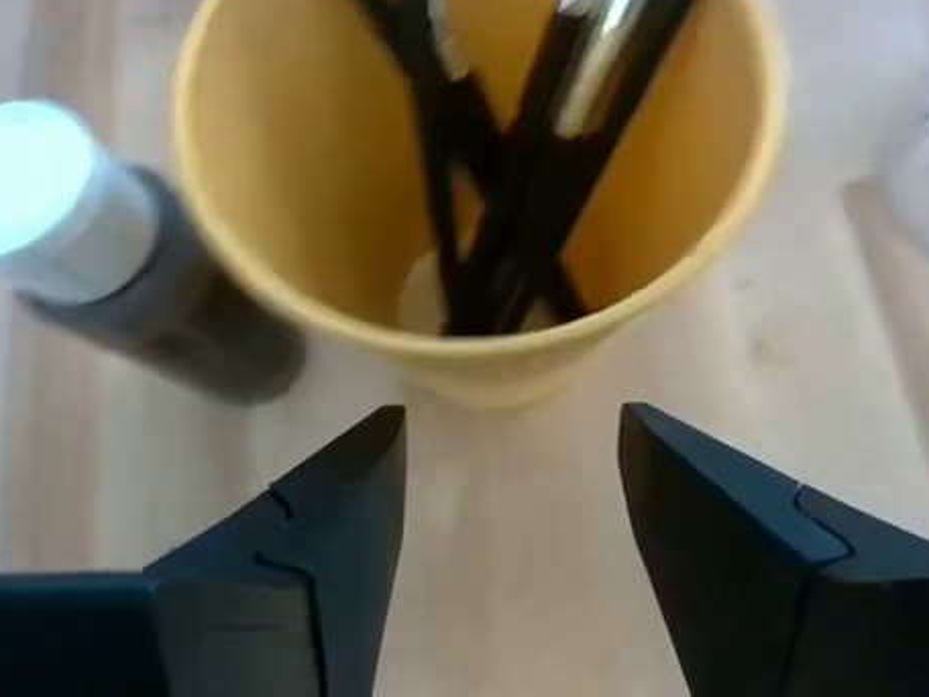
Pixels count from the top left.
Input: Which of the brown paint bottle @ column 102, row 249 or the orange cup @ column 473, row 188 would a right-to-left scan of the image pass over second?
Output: the brown paint bottle
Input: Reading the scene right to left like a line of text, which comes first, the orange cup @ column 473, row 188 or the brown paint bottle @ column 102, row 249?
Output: the orange cup
